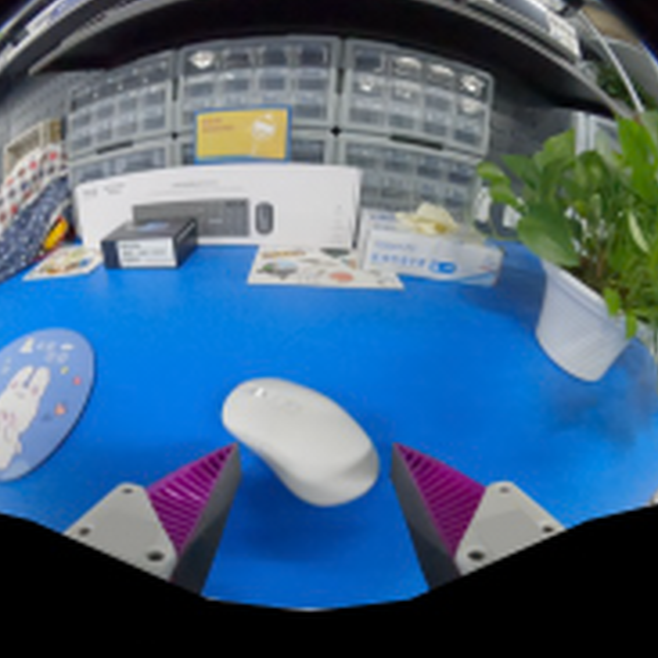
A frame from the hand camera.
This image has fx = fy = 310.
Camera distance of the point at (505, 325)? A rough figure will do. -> Approximately 15 in
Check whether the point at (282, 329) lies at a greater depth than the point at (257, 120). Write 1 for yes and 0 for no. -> 0
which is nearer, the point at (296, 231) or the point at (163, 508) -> The point at (163, 508)
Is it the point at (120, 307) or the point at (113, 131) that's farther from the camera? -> The point at (113, 131)
